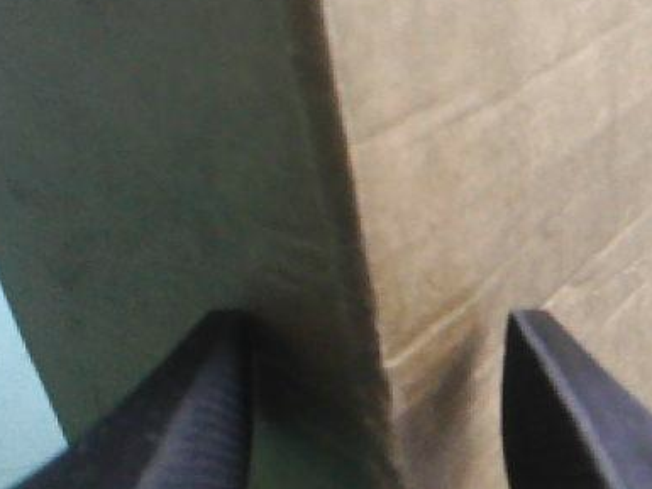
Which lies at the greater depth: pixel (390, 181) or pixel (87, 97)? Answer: pixel (87, 97)
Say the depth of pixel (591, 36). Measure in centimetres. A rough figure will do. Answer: 14
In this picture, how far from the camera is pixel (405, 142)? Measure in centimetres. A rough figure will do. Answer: 10
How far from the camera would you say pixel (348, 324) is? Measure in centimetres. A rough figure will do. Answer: 11
